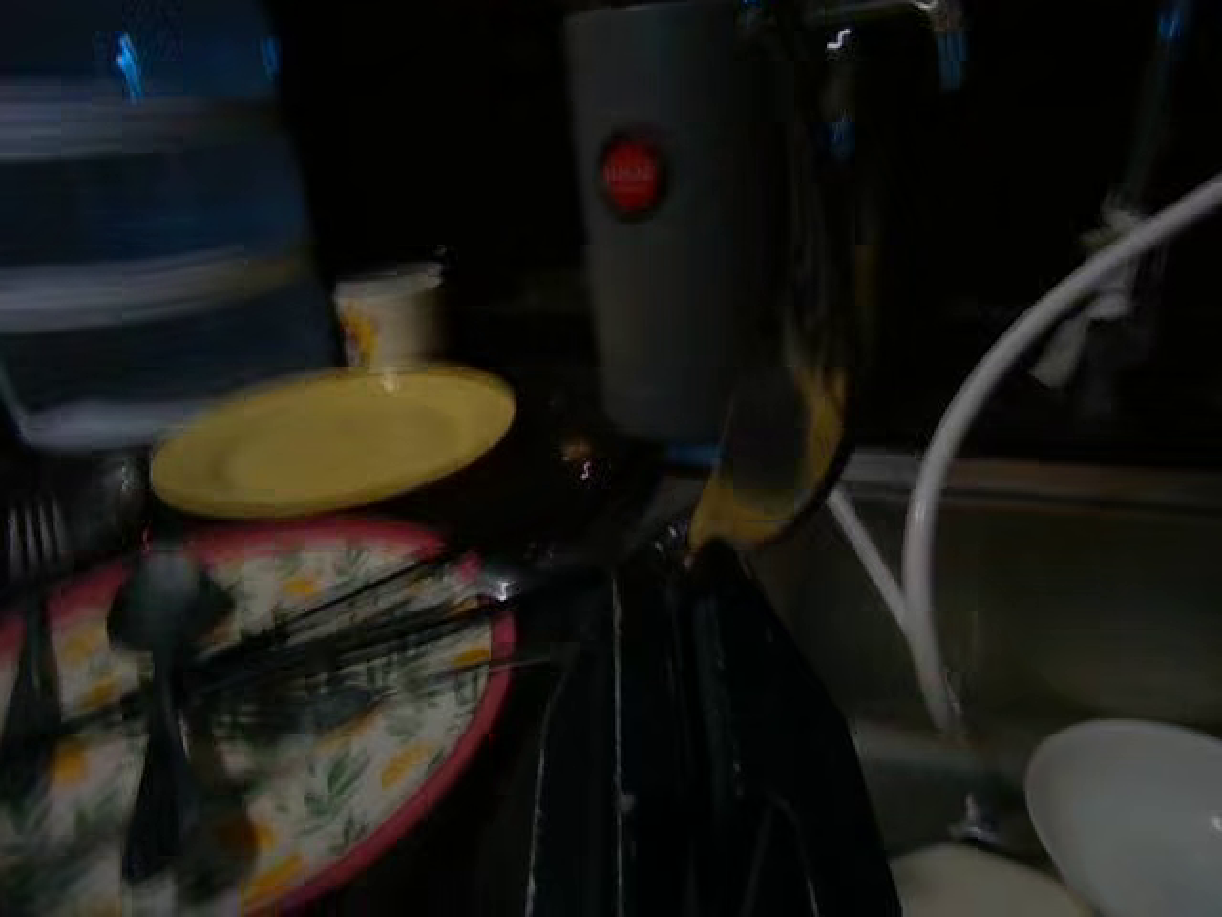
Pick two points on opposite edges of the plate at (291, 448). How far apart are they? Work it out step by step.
Real size ≈ 21.9 cm
Edge pixels: (152, 475), (514, 407)
Apparent size = √((514 - 152)² + (475 - 407)²) = 368 px
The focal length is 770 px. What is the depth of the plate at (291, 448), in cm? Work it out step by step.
Depth = focal length · real size / apparent size = 770 · 21.9 / 368 = 45.8 cm
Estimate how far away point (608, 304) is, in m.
0.42
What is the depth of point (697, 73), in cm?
37.7
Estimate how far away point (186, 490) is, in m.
0.43
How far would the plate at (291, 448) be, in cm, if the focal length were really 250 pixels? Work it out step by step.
Depth = focal length · real size / apparent size = 250 · 21.9 / 368 = 14.9 cm
